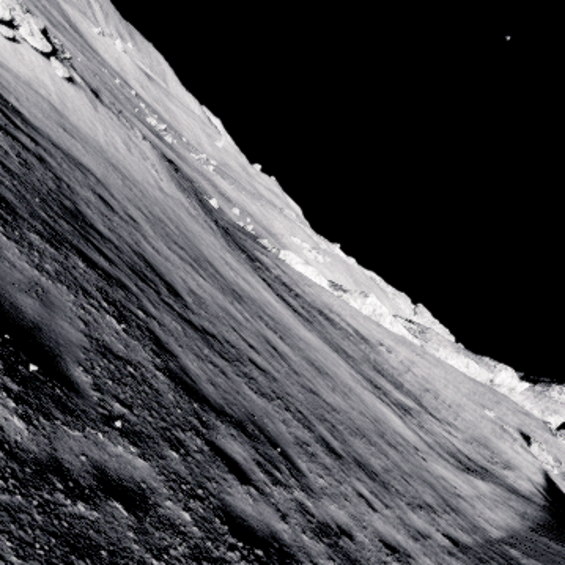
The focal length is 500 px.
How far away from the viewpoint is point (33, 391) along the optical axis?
3259mm

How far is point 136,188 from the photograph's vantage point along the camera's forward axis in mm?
15142

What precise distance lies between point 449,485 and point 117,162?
14.1m

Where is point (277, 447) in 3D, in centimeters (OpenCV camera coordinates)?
(-6, 230, 672)

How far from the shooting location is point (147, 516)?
309 centimetres

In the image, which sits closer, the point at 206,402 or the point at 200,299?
the point at 206,402

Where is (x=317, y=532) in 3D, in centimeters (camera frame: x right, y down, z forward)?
(40, 286, 540)

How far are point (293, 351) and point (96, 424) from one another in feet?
35.2

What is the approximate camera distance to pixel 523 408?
149 ft

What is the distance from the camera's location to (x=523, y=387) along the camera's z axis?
4638 cm

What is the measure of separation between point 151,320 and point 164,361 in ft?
3.42

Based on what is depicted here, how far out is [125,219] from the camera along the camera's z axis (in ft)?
36.2

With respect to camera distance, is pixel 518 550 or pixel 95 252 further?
pixel 518 550

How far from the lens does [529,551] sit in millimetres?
14008

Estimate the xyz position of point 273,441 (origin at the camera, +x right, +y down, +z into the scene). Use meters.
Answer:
(-0.13, 2.27, 6.88)

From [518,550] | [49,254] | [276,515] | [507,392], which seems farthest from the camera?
[507,392]

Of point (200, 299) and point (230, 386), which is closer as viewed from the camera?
point (230, 386)

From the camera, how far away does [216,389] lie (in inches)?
262

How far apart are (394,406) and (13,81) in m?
16.6

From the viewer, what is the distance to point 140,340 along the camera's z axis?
5765 millimetres

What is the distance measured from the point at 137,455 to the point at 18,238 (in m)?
2.80

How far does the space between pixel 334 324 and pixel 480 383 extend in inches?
899

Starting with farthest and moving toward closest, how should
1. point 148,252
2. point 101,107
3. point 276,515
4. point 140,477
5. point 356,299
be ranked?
1. point 356,299
2. point 101,107
3. point 148,252
4. point 276,515
5. point 140,477
